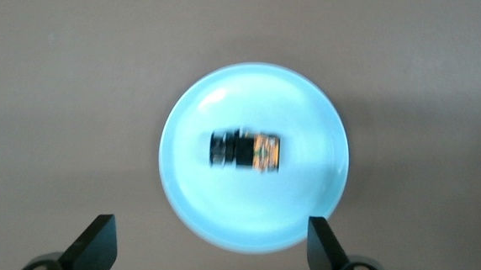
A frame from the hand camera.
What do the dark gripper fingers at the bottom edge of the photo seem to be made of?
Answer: Black plastic or metal
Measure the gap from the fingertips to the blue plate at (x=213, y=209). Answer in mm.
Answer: 179mm.
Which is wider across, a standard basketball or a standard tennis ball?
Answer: A standard basketball is wider than a tennis ball.
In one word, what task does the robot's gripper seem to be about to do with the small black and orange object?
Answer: Grasping
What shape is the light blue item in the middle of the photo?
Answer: Round, like a circle
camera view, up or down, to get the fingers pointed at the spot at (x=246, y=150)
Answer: Up.
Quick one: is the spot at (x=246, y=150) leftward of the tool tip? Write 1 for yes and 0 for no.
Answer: 0
